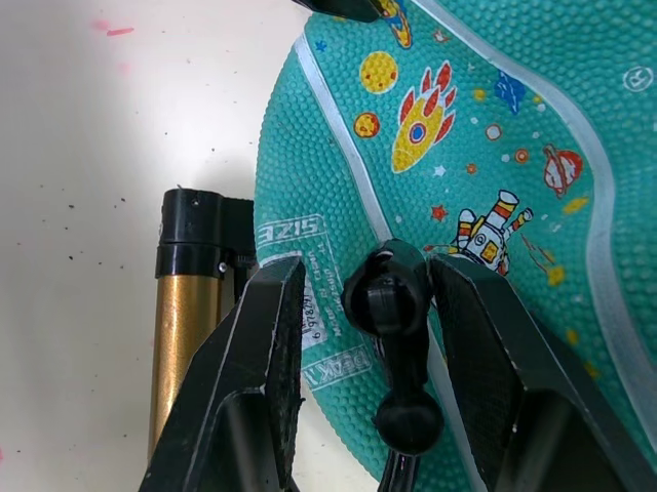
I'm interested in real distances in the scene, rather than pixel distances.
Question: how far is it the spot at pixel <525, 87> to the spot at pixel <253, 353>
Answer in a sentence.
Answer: A string stretched from the spot at pixel <525, 87> to the spot at pixel <253, 353> would measure 3.9 inches.

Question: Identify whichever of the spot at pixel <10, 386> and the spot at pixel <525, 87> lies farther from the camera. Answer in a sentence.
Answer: In terms of distance to the camera, between the spot at pixel <10, 386> and the spot at pixel <525, 87> the larger belongs to the spot at pixel <10, 386>.

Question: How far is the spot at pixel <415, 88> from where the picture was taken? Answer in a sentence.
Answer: From where the picture was taken, the spot at pixel <415, 88> is about 5.0 inches away.

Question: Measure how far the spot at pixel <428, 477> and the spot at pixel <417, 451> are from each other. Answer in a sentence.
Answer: The distance from the spot at pixel <428, 477> to the spot at pixel <417, 451> is 0.7 inches.

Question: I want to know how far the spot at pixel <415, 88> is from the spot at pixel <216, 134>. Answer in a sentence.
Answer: The vector from the spot at pixel <415, 88> to the spot at pixel <216, 134> has a length of 4.7 inches.

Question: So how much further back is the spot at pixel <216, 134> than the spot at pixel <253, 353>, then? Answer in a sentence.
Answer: The front-to-back separation from the spot at pixel <253, 353> back to the spot at pixel <216, 134> is 5.7 inches.

